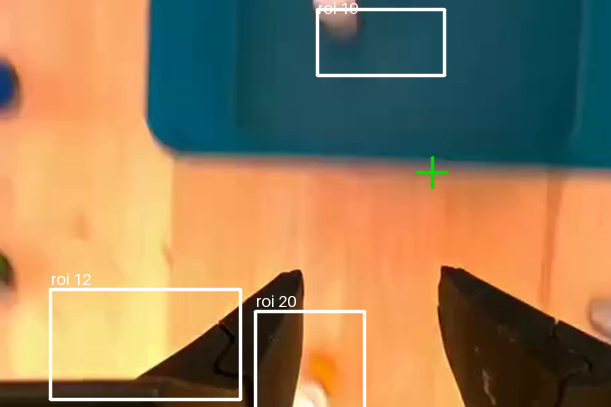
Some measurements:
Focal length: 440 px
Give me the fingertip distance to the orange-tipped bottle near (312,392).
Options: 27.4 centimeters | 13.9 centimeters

13.9 centimeters

